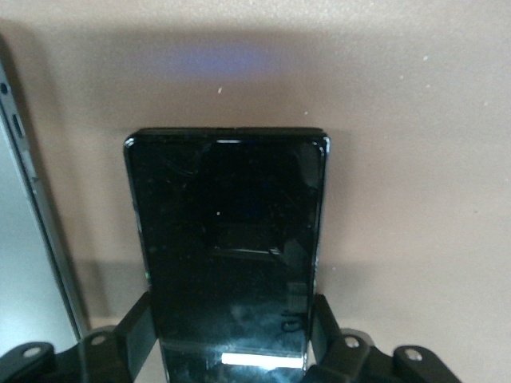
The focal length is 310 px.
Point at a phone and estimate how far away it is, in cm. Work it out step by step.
Position in the image: (227, 199)
Edges: (144, 255), (316, 255)
Apparent span = 316 − 144 = 172 px
Actual span ≈ 6.9 cm
Distance from the camera = focal length × actual span ÷ apparent span = 310 × 6.9 ÷ 172 = 12.4 cm
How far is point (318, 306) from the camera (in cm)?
13.6
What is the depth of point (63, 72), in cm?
10.3
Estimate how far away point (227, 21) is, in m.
0.097
